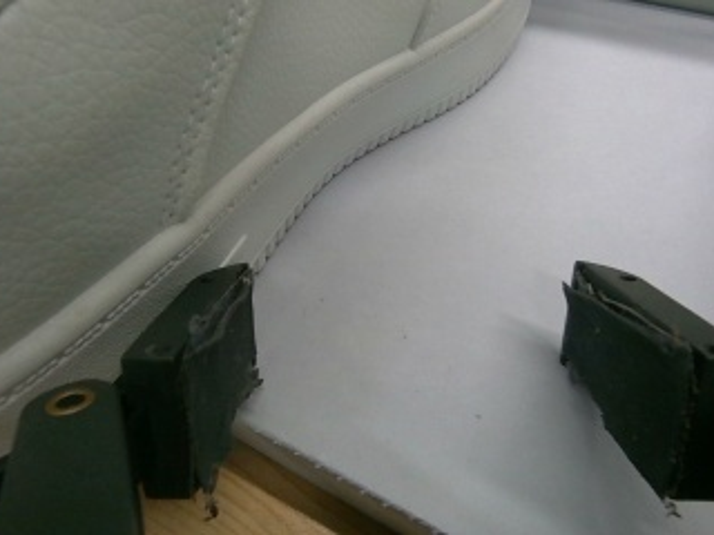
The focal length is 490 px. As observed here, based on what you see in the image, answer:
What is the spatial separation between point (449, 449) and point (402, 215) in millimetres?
64

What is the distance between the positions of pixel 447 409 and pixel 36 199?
0.080 m

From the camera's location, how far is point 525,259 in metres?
0.123

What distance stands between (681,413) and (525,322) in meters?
0.051

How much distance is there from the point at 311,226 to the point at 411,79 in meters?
0.051

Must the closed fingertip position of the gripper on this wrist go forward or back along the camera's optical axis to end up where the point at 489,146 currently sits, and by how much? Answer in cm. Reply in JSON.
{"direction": "forward", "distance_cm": 4.0}

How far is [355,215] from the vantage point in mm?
135

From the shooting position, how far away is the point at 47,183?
6.1 cm

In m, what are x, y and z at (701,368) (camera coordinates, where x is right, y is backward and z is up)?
(0.043, -0.059, -0.013)

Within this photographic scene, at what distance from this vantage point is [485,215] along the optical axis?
13.3cm

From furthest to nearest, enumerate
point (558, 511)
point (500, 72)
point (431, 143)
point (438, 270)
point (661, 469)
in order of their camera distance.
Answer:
point (500, 72)
point (431, 143)
point (438, 270)
point (558, 511)
point (661, 469)

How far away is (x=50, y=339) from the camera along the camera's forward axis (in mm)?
72

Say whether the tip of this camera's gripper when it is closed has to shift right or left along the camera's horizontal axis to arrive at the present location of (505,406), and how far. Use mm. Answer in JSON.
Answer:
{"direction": "right", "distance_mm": 19}

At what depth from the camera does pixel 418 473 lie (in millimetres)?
92

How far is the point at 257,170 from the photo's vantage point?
9.8 cm

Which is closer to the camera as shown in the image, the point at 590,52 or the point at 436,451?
the point at 436,451

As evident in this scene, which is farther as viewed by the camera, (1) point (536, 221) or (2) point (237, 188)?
(1) point (536, 221)

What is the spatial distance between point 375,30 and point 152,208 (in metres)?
0.071

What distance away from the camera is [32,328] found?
2.77 inches

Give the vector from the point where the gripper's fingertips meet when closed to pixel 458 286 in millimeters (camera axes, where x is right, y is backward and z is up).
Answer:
(14, -6, 2)

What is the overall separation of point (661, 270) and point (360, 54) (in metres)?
0.091

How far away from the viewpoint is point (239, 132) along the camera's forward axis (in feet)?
0.296

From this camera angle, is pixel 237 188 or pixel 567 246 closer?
pixel 237 188

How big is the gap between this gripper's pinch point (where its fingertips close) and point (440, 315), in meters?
0.010

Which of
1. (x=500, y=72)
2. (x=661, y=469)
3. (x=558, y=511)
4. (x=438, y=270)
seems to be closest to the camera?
(x=661, y=469)

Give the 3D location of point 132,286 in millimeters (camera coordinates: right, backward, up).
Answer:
(-37, -80, -3)

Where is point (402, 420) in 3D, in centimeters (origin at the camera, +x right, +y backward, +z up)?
(0.9, -9.8, -3.1)
